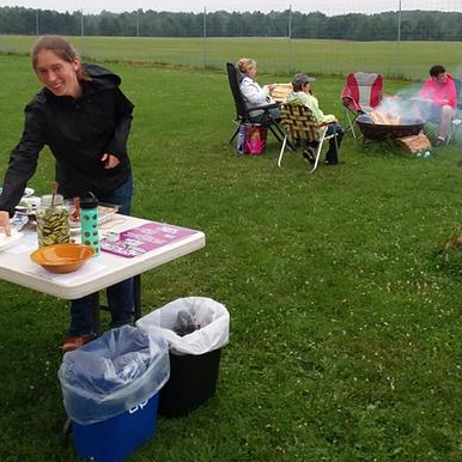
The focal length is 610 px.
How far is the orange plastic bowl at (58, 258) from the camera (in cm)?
227.1
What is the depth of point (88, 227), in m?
2.41
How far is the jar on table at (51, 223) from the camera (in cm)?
236.9
